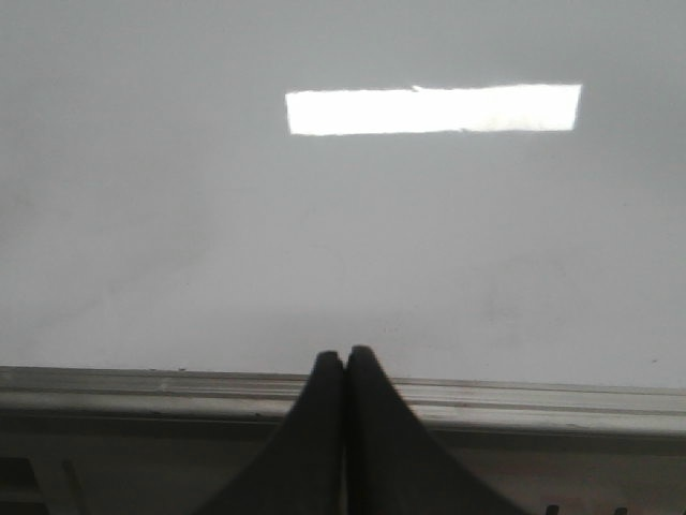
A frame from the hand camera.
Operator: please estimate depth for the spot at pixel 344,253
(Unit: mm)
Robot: About 251 millimeters
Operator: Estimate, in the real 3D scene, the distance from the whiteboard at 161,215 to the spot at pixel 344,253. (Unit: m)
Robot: About 0.093 meters
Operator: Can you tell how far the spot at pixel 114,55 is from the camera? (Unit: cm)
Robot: About 28.2 centimeters
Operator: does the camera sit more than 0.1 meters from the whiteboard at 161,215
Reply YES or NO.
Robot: YES
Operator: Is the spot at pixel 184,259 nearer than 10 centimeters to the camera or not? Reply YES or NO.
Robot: NO
